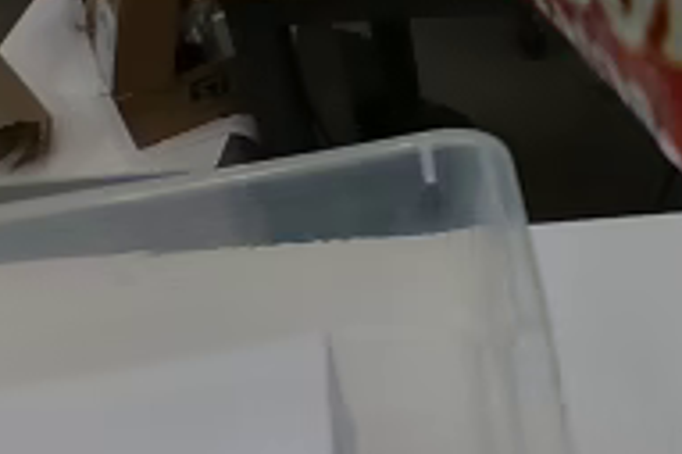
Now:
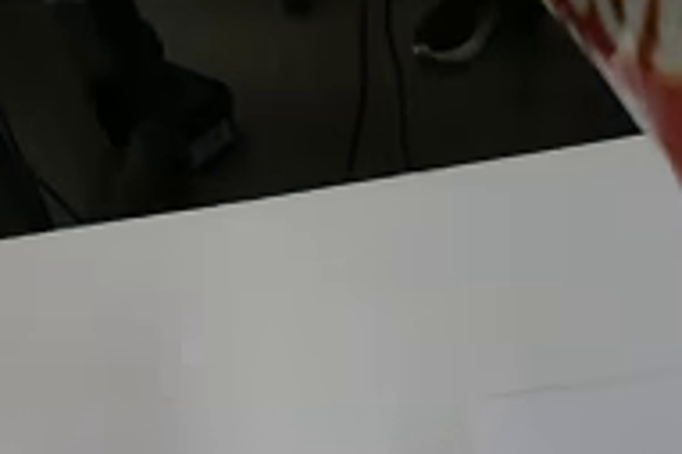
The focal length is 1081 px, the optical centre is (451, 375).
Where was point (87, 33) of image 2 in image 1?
[362, 61]
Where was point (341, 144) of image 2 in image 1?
[575, 184]
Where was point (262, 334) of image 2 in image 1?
out of view
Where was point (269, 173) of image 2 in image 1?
hidden
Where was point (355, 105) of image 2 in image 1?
[590, 148]
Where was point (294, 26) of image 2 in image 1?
[533, 70]
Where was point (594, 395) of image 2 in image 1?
out of view
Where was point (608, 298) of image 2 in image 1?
out of view
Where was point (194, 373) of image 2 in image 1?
out of view
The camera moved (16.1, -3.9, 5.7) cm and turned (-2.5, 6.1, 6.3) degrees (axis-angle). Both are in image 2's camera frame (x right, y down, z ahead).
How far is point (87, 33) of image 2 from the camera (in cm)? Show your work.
In image 1: (362, 61)
Lens distortion: small
Corrected for the turn = (362, 61) rotated by (2.5, -6.1, -6.3) degrees = (205, 22)
Disparity in x = 205 - 87 = 118 px
Pixels from centre = 205 - 451 = -246 px
Depth = (focal length · move right - pixels from centre · move ahead) / disparity = (1081 · 16.1 - (-246) · 5.7) / 118 = (17404.1 - (-1402.2)) / 118 = 18806.3 / 118 = 159.4 cm
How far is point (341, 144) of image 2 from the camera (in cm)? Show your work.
In image 1: (575, 184)
Lens distortion: small
Corrected for the turn = (575, 184) rotated by (2.5, -6.1, -6.3) degrees = (436, 130)
Disparity in x = 436 - 341 = 95 px
Pixels from centre = 436 - 451 = -15 px
Depth = (focal length · move right - pixels from centre · move ahead) / disparity = (1081 · 16.1 - (-15) · 5.7) / 95 = (17404.1 - (-85.5)) / 95 = 17489.6 / 95 = 184.1 cm
